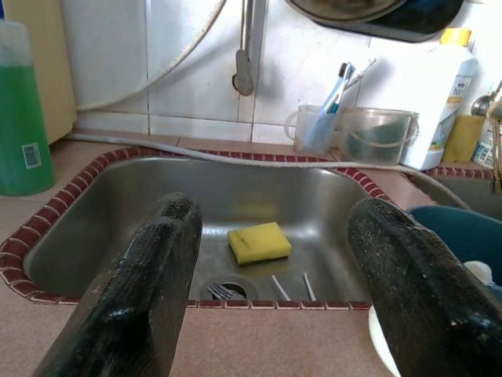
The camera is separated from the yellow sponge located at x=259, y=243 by 539 millimetres.
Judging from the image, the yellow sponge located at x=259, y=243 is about 100 millimetres long.
